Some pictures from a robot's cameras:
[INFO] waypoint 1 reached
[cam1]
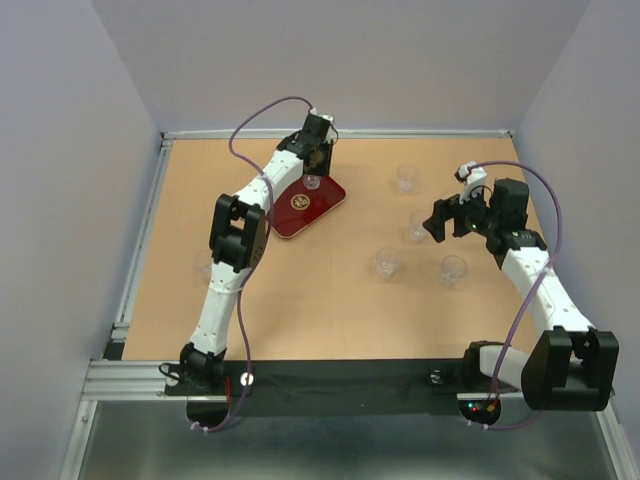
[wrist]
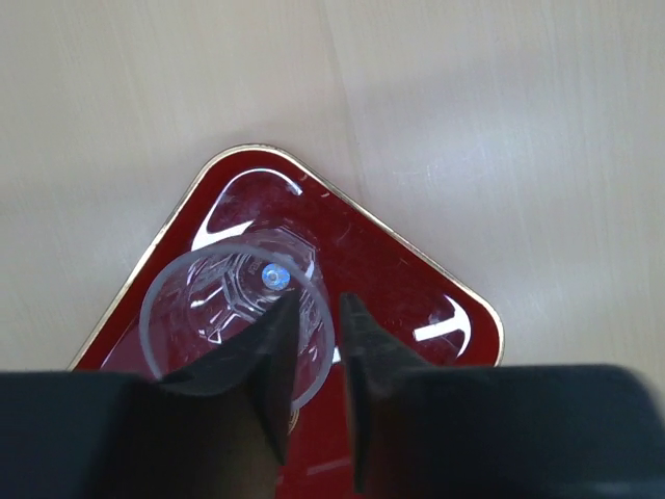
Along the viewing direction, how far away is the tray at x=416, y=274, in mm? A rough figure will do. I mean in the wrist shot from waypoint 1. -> Somewhere near 192 millimeters.
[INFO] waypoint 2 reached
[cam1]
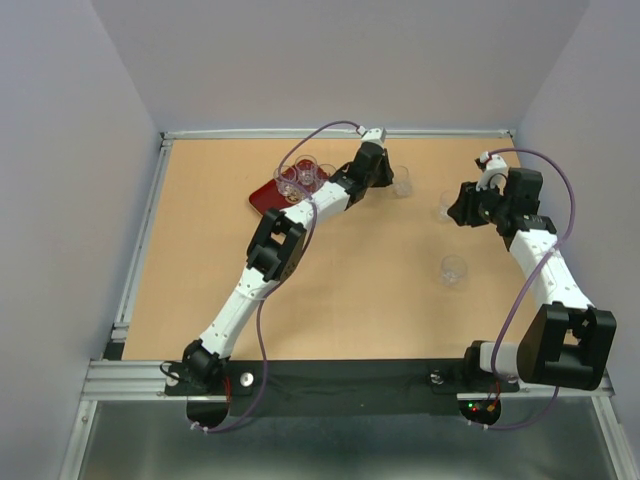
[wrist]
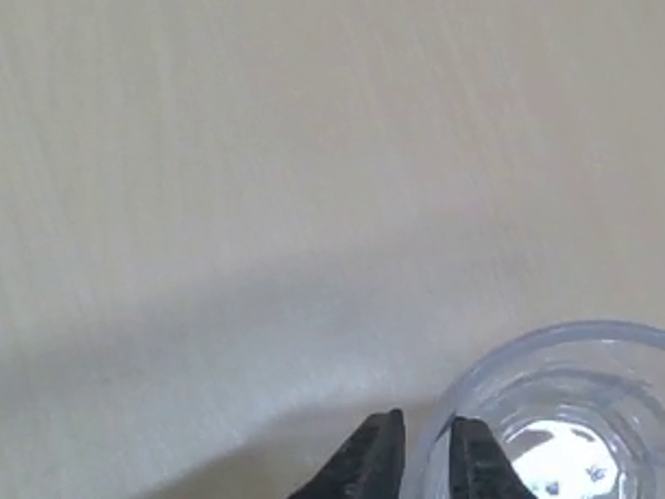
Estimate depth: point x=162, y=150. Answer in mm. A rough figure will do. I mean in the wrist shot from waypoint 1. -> Roughly 185 millimeters from the viewpoint.
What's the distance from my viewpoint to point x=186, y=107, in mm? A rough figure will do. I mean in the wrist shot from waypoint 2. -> 188 millimeters, roughly.
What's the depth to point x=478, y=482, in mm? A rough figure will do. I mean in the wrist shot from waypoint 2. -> Depth: 104 millimeters.
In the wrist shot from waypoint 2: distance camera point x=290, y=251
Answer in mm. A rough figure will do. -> Looks like 187 millimeters.
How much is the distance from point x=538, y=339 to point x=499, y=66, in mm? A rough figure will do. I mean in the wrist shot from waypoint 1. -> Roughly 136 millimeters in a straight line.
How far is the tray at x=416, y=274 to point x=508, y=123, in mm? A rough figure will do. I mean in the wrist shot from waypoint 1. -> ~83 millimeters
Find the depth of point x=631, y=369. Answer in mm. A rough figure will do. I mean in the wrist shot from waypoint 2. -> I'd estimate 203 millimeters.
